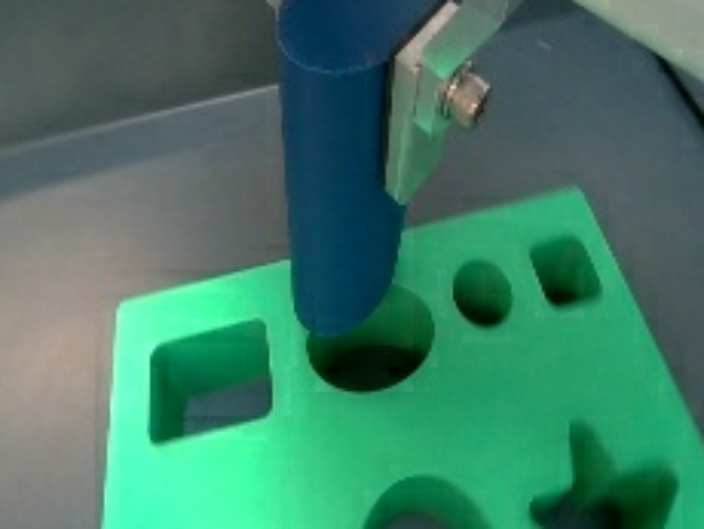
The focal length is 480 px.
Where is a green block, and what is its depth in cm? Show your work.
Pixel: (531, 389)
Edges: (114, 400), (681, 400)
Apparent size = 681 - 114 = 567 px
True size: about 23.3 cm
Distance from the camera = focal length * true size / apparent size = 480 * 23.3 / 567 = 19.7 cm
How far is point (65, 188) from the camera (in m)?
0.325
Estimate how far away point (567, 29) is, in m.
0.366
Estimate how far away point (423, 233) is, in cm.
23.2
